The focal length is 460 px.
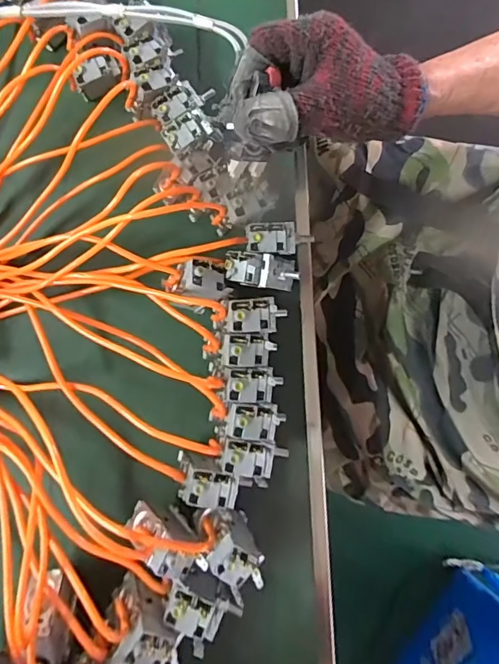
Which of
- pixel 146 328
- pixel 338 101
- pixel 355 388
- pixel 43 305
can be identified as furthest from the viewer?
pixel 355 388

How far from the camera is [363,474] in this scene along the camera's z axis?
530mm

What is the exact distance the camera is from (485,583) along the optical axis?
1.145 meters

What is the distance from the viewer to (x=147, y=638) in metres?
0.358

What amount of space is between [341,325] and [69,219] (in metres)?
0.274

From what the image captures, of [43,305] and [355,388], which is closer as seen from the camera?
[43,305]

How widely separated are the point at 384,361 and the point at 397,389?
2.7cm

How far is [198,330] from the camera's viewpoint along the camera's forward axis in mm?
342

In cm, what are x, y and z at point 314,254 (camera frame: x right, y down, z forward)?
(6.5, -8.6, 45.9)

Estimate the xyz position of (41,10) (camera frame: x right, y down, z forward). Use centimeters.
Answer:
(-15.7, -24.2, 28.5)

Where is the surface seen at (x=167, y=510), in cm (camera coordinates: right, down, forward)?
(-6.2, 11.8, 39.2)

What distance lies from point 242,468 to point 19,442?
16.1cm

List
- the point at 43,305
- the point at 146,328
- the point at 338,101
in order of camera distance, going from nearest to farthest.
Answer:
the point at 338,101 → the point at 43,305 → the point at 146,328

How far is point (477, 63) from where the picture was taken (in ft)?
0.982

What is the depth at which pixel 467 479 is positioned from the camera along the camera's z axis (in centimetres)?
46.9

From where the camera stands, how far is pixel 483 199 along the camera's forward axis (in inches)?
15.99

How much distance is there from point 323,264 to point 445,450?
197mm

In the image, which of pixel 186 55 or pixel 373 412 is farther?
pixel 373 412

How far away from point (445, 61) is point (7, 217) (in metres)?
0.380

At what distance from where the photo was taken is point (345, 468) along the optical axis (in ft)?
1.748

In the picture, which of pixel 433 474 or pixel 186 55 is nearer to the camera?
pixel 186 55

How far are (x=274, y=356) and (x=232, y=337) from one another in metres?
0.053

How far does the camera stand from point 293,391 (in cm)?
40.2
